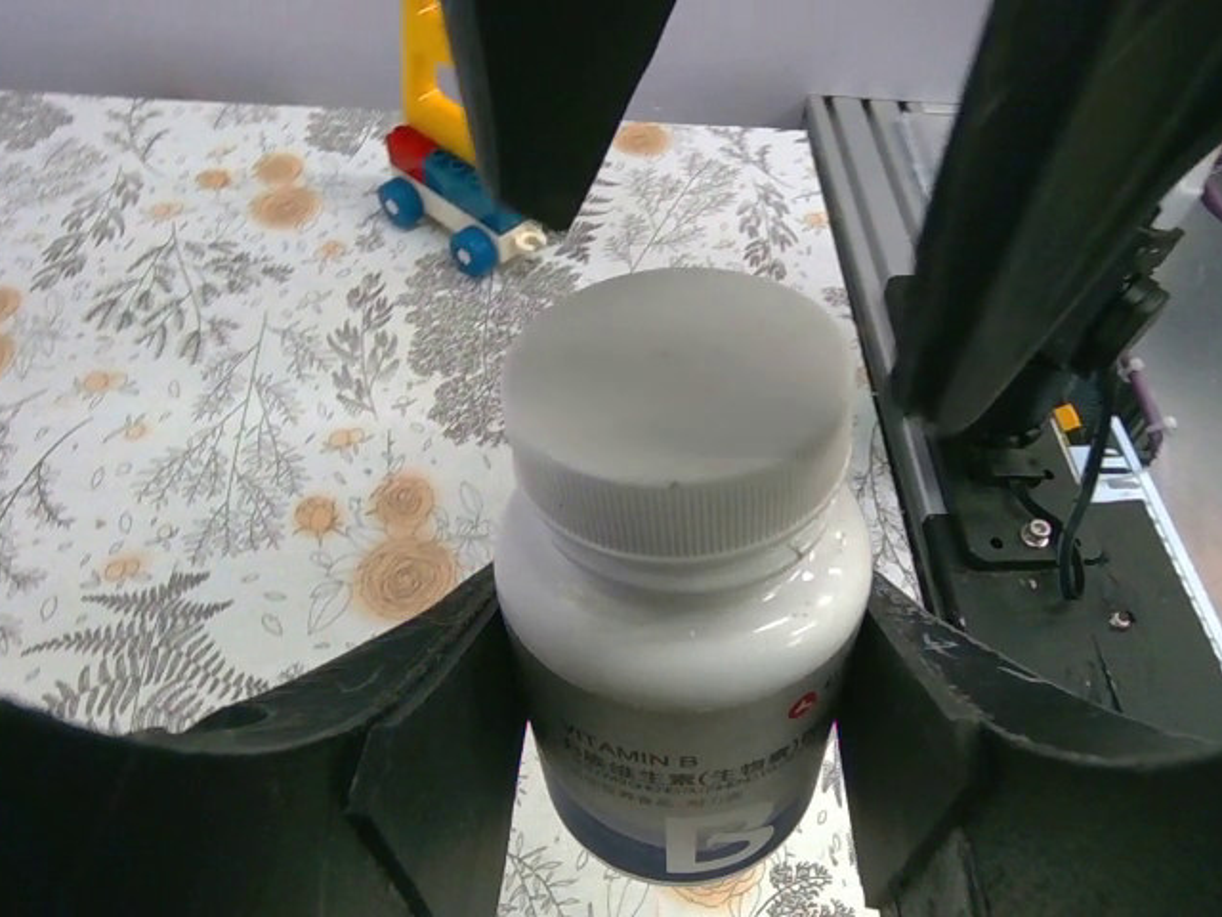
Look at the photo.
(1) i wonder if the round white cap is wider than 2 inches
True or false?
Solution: false
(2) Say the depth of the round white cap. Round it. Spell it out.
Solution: four inches
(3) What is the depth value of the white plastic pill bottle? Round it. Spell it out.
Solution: three inches
